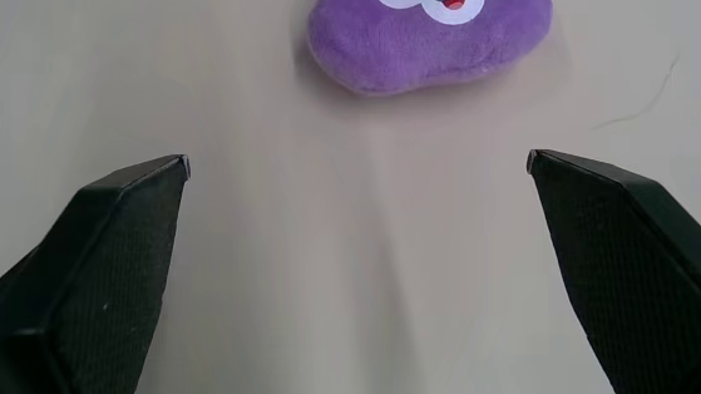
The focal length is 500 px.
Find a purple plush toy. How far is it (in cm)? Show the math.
Location: (414, 11)
Edge pixels: (312, 11), (551, 11)
Apparent size = 551 − 312 = 239 px
Physical size ≈ 9.9 cm
Depth = focal length × physical size ÷ apparent size = 500 × 9.9 ÷ 239 = 20.7 cm
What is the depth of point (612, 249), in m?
0.07
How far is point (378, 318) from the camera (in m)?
0.17
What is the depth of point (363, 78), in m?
0.20
